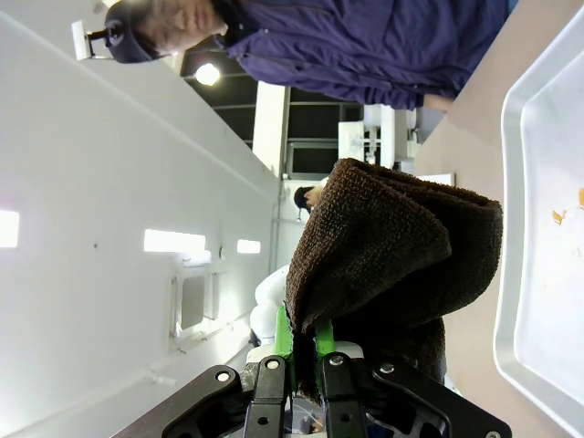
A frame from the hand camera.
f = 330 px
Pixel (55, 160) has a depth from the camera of 149 cm.
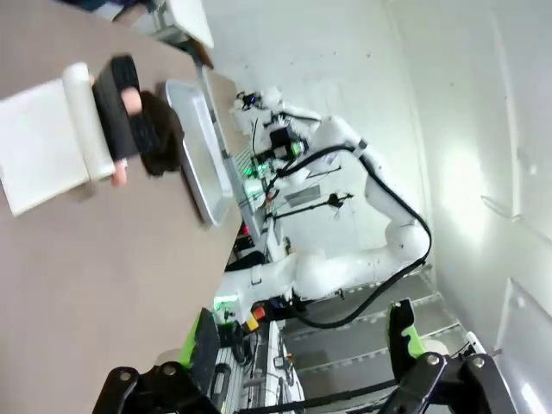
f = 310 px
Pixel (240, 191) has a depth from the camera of 211 cm.
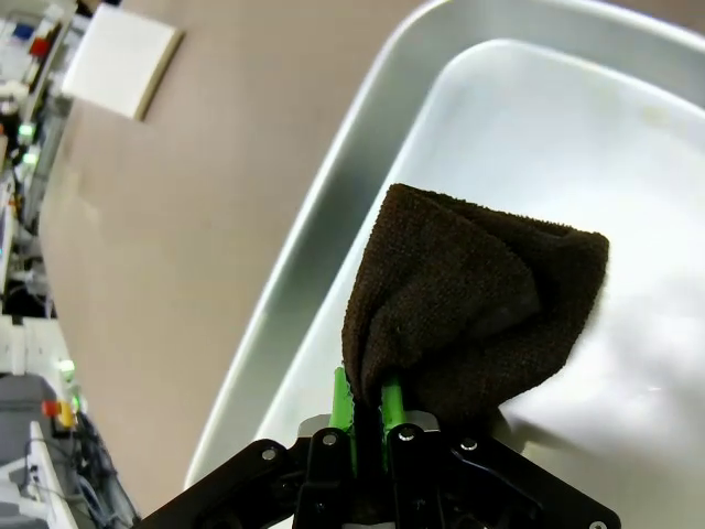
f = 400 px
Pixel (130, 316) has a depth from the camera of 32 cm.
